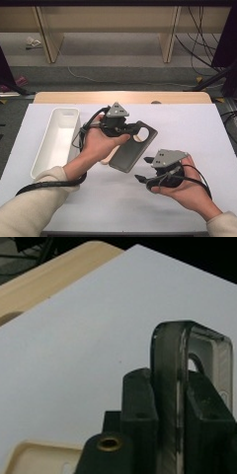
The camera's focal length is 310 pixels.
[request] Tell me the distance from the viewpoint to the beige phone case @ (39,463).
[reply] 25.7 cm
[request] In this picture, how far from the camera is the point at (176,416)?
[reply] 8.9 cm
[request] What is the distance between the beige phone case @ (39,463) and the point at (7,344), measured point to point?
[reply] 15.3 cm
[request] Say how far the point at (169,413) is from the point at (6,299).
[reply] 40.7 cm
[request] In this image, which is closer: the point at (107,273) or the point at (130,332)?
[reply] The point at (130,332)
